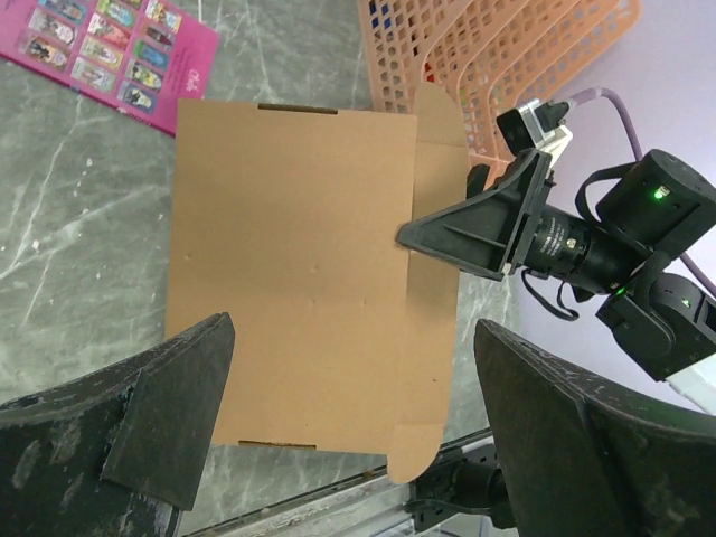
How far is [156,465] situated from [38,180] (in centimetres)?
34.6

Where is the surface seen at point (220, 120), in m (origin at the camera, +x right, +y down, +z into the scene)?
(-0.100, -0.112, 0.323)

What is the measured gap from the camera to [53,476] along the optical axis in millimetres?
61

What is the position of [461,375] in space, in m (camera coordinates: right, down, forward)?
(0.159, 0.158, 0.664)

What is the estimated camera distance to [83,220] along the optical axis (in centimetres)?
36.0

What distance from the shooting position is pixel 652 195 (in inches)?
12.62

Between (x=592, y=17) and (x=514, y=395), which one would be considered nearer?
(x=514, y=395)

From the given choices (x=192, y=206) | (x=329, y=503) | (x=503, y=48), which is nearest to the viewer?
(x=192, y=206)

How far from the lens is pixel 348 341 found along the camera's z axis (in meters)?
0.329

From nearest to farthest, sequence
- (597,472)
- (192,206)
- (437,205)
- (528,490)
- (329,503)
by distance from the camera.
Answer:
(597,472)
(528,490)
(192,206)
(437,205)
(329,503)

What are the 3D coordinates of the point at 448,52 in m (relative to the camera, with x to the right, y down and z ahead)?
(0.131, -0.314, 0.623)

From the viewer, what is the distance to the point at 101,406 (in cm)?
7.2

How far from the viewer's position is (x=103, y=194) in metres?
0.374

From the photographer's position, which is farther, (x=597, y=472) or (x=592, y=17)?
(x=592, y=17)

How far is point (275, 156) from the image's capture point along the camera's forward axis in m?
0.324

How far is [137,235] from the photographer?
38.6cm

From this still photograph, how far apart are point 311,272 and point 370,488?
321 millimetres

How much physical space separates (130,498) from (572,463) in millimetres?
83

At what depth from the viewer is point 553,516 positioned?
0.281 feet

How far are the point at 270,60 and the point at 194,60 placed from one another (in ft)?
0.332

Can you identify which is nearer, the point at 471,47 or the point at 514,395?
the point at 514,395

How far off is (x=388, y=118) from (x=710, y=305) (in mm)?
307

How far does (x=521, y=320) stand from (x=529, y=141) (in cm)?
50.8
